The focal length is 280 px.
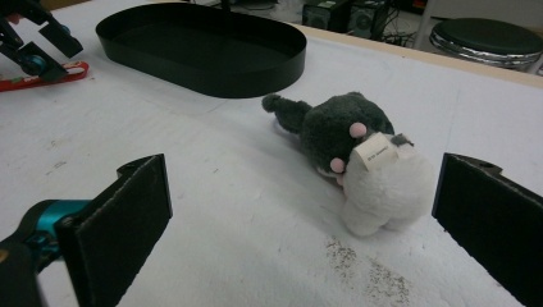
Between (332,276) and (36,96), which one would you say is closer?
(332,276)

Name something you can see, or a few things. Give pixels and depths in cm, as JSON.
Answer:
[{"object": "grey-and-white plush toy", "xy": [359, 154], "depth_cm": 14.5}]

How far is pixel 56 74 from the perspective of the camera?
0.296 metres

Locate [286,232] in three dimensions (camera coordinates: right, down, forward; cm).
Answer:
(1.0, 5.0, 17.6)

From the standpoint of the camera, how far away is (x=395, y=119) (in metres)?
0.260

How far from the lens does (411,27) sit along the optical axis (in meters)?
2.067

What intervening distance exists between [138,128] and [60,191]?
0.262 ft

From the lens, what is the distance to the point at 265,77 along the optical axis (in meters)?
0.279

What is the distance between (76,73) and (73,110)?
0.070 m

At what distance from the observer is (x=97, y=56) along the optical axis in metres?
0.367

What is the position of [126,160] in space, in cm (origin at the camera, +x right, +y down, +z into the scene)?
(-11.7, 0.6, 22.4)

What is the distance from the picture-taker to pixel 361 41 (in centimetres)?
44.0

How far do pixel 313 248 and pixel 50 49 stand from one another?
0.451 m

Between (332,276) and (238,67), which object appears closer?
(332,276)

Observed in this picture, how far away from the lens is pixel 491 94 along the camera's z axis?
0.952 ft

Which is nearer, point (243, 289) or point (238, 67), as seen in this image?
point (243, 289)

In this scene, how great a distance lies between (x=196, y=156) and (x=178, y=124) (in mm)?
50

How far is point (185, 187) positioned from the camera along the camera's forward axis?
8.01 inches
